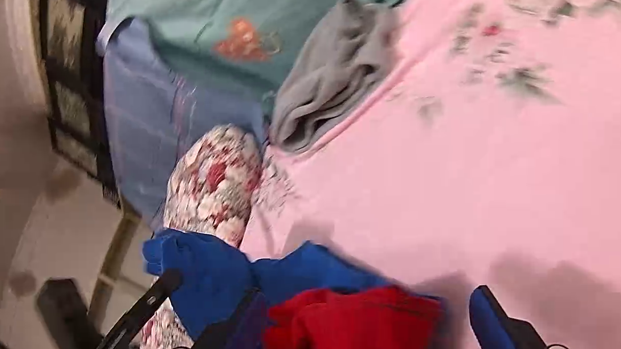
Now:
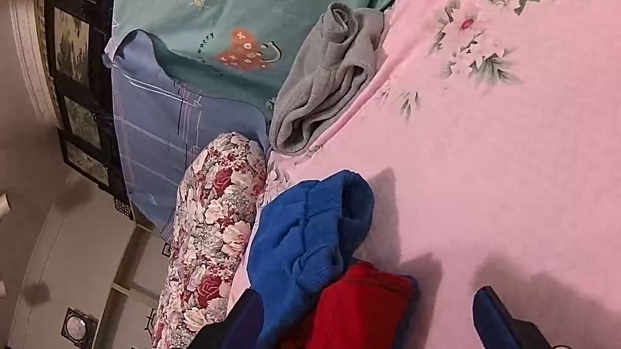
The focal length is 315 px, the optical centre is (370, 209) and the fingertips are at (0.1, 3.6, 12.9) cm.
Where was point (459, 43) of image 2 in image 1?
[484, 50]
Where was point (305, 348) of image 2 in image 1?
out of view
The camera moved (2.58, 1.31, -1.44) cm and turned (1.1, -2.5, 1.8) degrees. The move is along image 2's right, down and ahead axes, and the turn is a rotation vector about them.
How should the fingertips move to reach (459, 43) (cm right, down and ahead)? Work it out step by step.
Match in image 1: (484, 50)
Lens distortion: too large to triangulate
Depth by eye ≈ 26.6 cm
Right of the camera ≈ 8.6 cm
Down from the camera ≈ -16.1 cm
Offset = (right, down, depth) − fingertips = (8.6, -16.1, 26.6) − (0.1, 3.6, 12.9) = (8.5, -19.7, 13.7) cm
Between the fingers? no
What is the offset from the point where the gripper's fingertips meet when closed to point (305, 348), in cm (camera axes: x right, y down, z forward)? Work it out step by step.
Match in image 1: out of view, so can't triangulate
Depth by eye ≈ 21.2 cm
Right of the camera ≈ -4.8 cm
Down from the camera ≈ 10.2 cm
Offset = (right, down, depth) − fingertips = (-4.8, 10.2, 21.2) − (0.1, 3.6, 12.9) = (-4.9, 6.6, 8.3) cm
Between the fingers? no
